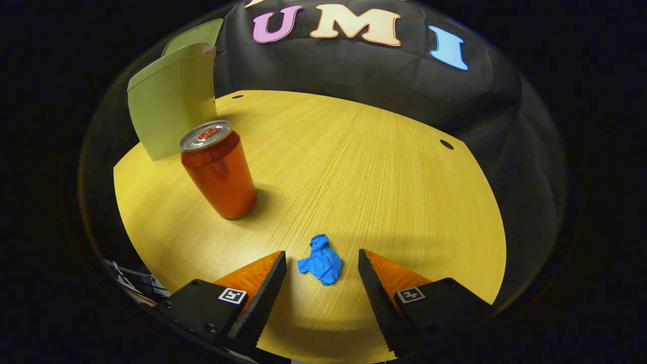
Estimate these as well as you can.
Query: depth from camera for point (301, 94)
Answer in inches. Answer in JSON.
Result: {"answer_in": 22}
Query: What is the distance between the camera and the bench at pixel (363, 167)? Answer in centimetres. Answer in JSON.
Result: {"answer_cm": 26}
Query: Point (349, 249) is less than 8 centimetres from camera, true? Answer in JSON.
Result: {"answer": false}
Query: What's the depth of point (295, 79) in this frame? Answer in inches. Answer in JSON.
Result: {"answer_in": 21}
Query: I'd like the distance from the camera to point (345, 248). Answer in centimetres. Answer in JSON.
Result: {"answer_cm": 17}
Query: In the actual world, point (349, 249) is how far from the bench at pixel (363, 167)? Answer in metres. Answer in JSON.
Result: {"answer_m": 0.15}
